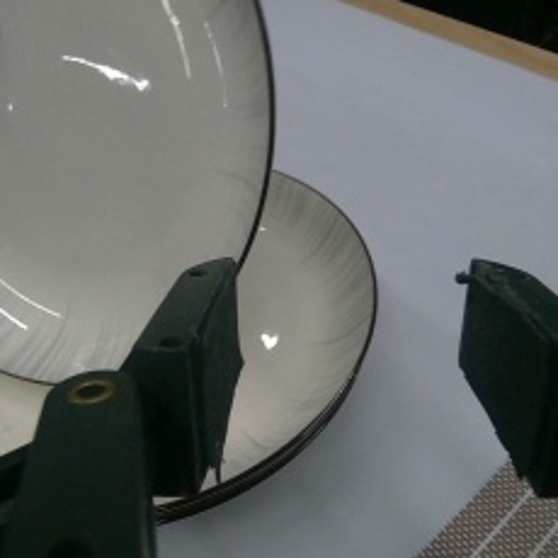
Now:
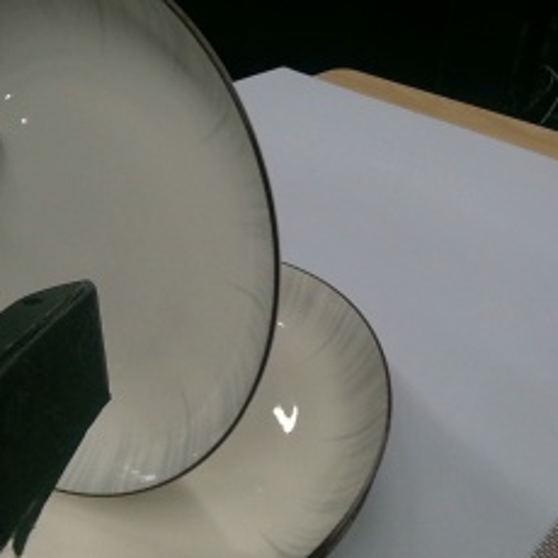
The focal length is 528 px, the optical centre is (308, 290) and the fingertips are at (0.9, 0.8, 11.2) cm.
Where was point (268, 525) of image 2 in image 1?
[249, 422]
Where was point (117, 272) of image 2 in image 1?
[110, 164]
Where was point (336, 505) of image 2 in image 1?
[313, 404]
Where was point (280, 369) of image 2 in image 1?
[265, 281]
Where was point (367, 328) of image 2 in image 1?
[357, 237]
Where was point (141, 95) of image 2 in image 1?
out of view
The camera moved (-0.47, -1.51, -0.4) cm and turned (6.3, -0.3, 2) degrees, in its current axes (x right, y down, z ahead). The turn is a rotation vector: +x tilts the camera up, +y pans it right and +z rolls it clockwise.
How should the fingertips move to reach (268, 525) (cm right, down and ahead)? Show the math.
Match in image 1: (249, 422)
Lens distortion: small
Without the rotation = (249, 422) rotated by (-6.3, 0.3, -2) degrees = (256, 488)
Disparity in y = 488 - 525 = -37 px
Pixels from centre = 488 - 290 = 198 px
Depth = (focal length * move down - pixels from centre * move ahead) / disparity = (528 * (-1.51) - 198 * (-0.4)) / (-37) = (-797.28 - (-79.2)) / (-37) = -718.08 / (-37) = 19.4 cm
Right of the camera = (x - centre x) * depth / focal length = (268 - 308) * 19.4 / 528 = -1.5 cm
Down from the camera = (y - centre y) * depth / focal length = (525 - 290) * 19.4 / 528 = 8.6 cm
From the fingertips = (right, down, depth) - fingertips = (-1.5, 8.6, 19.4) - (0.9, 0.8, 11.2) = (-2.4, 7.8, 8.2) cm
Between the fingers? no
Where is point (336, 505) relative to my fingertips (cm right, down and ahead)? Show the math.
Match in image 1: (313, 404)
Lens distortion: small
Without the rotation = (313, 404) rotated by (-6.3, 0.3, -2) degrees = (321, 466)
Disparity in y = 466 - 505 = -39 px
Pixels from centre = 466 - 290 = 176 px
Depth = (focal length * move down - pixels from centre * move ahead) / disparity = (528 * (-1.51) - 176 * (-0.4)) / (-39) = (-797.28 - (-70.4)) / (-39) = -726.88 / (-39) = 18.6 cm
Right of the camera = (x - centre x) * depth / focal length = (336 - 308) * 18.6 / 528 = 1.0 cm
Down from the camera = (y - centre y) * depth / focal length = (505 - 290) * 18.6 / 528 = 7.6 cm
From the fingertips = (right, down, depth) - fingertips = (1.0, 7.6, 18.6) - (0.9, 0.8, 11.2) = (0.1, 6.8, 7.4) cm
Between the fingers? no
